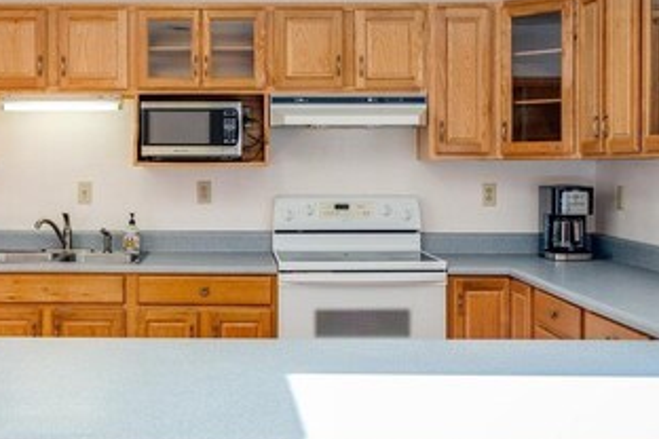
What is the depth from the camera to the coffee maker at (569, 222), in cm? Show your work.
Edge pixels: (566, 184), (566, 260)
True span across the view ~ 37.9 cm
Span in the image = 260 - 184 = 76 px
Focal length ~ 770 px
Distance from the camera = focal length * true span / span in the image = 770 * 37.9 / 76 = 384.0 cm
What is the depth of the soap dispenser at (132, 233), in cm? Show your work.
Edge pixels: (130, 212), (133, 261)
True span across the view ~ 25.2 cm
Span in the image = sqrt((133 - 130)**2 + (261 - 212)**2) = 49 px
Distance from the camera = focal length * true span / span in the image = 770 * 25.2 / 49 = 396.0 cm
